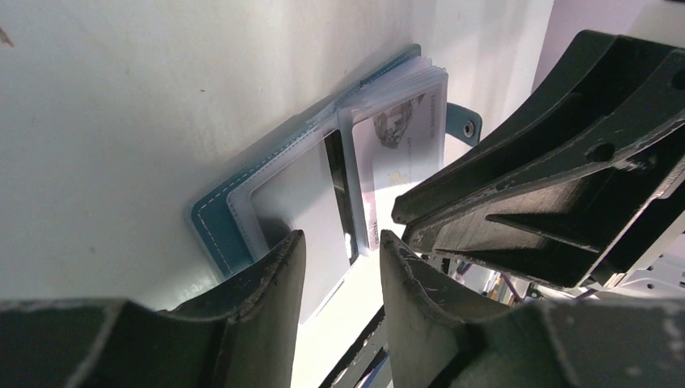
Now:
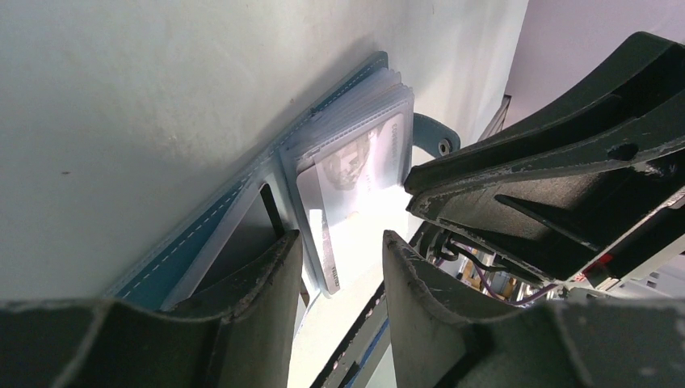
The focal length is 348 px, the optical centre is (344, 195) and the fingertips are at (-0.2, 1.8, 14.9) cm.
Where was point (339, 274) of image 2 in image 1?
[378, 227]
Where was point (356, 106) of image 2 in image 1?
[397, 81]
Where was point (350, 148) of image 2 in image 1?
[396, 109]
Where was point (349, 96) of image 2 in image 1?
[390, 73]
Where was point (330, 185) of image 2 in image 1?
[378, 140]
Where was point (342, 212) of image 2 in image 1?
[386, 168]
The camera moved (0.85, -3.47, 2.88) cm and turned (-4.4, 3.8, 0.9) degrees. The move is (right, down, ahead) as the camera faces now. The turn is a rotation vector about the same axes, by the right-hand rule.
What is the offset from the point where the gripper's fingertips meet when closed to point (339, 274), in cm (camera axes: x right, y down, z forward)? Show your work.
Same point in image 1: (378, 227)
Lens distortion: small
Without the rotation = (378, 227) rotated by (4.4, -3.8, -0.9) degrees = (355, 200)
Shift in y = 200 - 274 = -74 px
Pixels from centre = 200 - 195 = 5 px
Depth = (focal length * move down - pixels from centre * move ahead) / shift = (348 * (-3.47) - 5 * 2.88) / (-74) = (-1207.56 - 14.4) / (-74) = -1221.96 / (-74) = 16.5 cm
Right of the camera = (x - centre x) * depth / focal length = (339 - 344) * 16.5 / 348 = -0.2 cm
Down from the camera = (y - centre y) * depth / focal length = (274 - 195) * 16.5 / 348 = 3.7 cm
From the fingertips = (right, down, depth) - fingertips = (-0.2, 3.7, 16.5) - (-0.2, 1.8, 14.9) = (0.0, 1.9, 1.6) cm
Is that point where the fingertips would close? no
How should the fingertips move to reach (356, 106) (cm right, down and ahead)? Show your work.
Same point in image 1: (397, 81)
Lens distortion: small
Without the rotation = (397, 81) rotated by (4.4, -3.8, -0.9) degrees = (373, 51)
Shift in y = 51 - 106 = -55 px
Pixels from centre = 51 - 195 = -144 px
Depth = (focal length * move down - pixels from centre * move ahead) / shift = (348 * (-3.47) - (-144) * 2.88) / (-55) = (-1207.56 - (-414.72)) / (-55) = -792.84 / (-55) = 14.4 cm
Right of the camera = (x - centre x) * depth / focal length = (356 - 344) * 14.4 / 348 = 0.5 cm
Down from the camera = (y - centre y) * depth / focal length = (106 - 195) * 14.4 / 348 = -3.7 cm
From the fingertips = (right, down, depth) - fingertips = (0.5, -3.7, 14.4) - (-0.2, 1.8, 14.9) = (0.7, -5.5, -0.5) cm
Is that point where the fingertips would close? no
